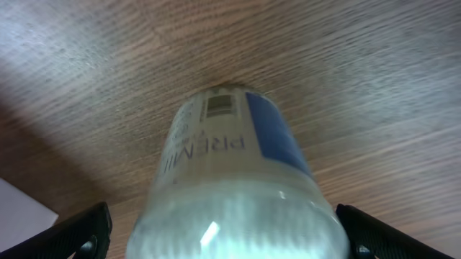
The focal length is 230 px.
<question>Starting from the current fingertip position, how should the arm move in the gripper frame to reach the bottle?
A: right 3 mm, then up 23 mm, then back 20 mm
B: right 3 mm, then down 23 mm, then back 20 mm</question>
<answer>A</answer>
